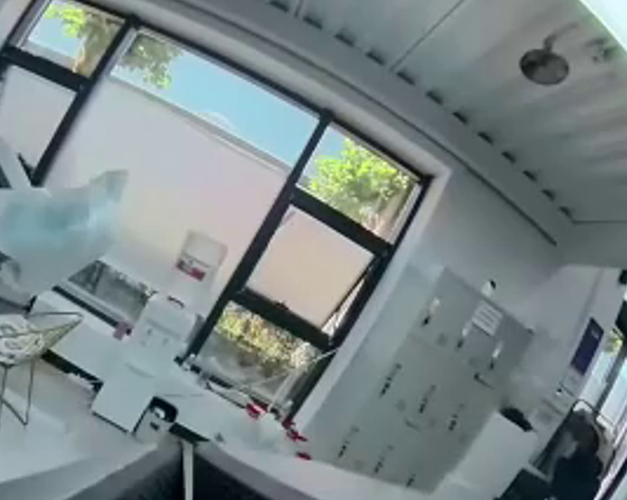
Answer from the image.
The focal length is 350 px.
What is the depth value of the spot at column 390, row 188?
1: 331 centimeters
2: 175 centimeters
Answer: 1
Give the 3D distance separating the spot at column 66, row 296 and the spot at column 219, row 193.
1: 159 centimeters
2: 273 centimeters
Answer: 1
Looking at this photo, what's the depth of the spot at column 3, row 83?
1: 152 centimeters
2: 103 centimeters
3: 226 centimeters
4: 69 centimeters
Answer: 3
What distance is there between the spot at column 292, row 85 and the spot at column 355, row 17?
1: 78 centimeters
2: 158 centimeters
3: 38 centimeters
4: 322 centimeters
Answer: 1
Is the spot at column 66, row 296 in excess of 100 centimeters from the lens?
1: Yes
2: No
Answer: 1
